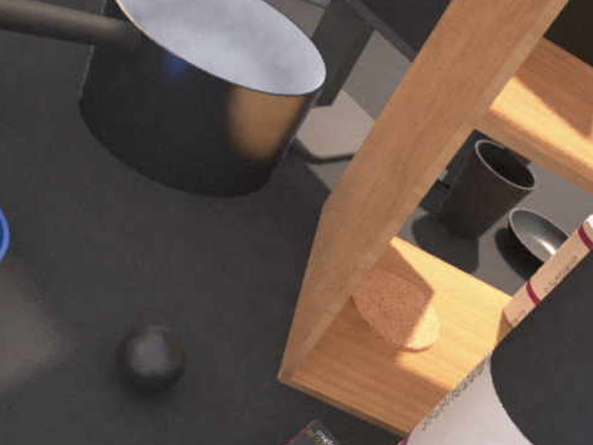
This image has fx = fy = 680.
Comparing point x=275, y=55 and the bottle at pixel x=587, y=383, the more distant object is point x=275, y=55.
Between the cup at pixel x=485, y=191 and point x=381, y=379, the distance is 0.279 metres.
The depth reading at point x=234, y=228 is 0.595 metres.
